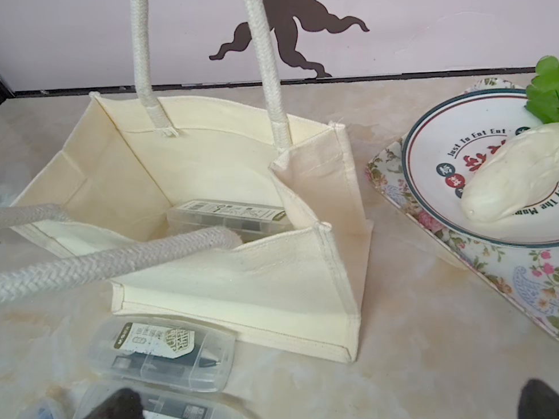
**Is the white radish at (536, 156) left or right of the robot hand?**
right

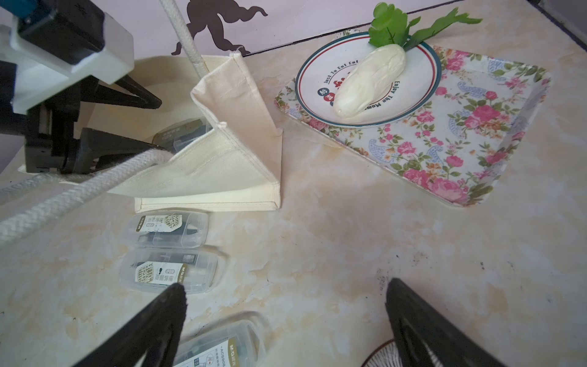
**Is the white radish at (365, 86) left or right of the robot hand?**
right

